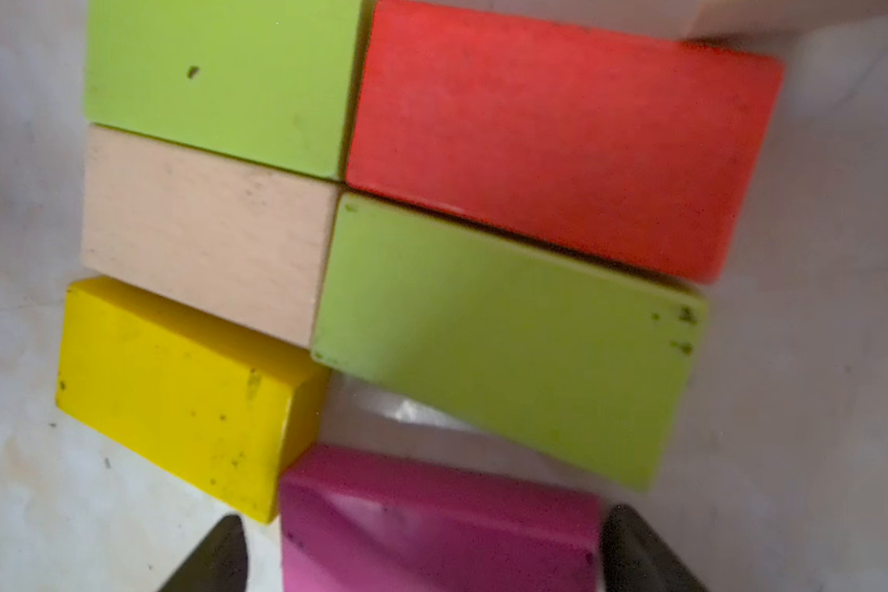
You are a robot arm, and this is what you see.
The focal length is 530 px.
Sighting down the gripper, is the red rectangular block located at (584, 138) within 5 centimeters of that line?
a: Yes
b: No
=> b
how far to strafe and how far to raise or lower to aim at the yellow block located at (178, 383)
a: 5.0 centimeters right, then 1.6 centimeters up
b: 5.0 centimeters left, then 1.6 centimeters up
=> b
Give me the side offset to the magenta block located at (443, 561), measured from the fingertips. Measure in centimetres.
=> 0.5 centimeters right
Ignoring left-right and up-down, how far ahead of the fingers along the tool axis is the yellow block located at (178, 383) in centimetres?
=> 2.4 centimeters
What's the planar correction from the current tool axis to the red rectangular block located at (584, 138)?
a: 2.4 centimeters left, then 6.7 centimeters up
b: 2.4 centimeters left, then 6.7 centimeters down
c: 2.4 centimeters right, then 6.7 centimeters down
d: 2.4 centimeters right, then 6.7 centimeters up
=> d
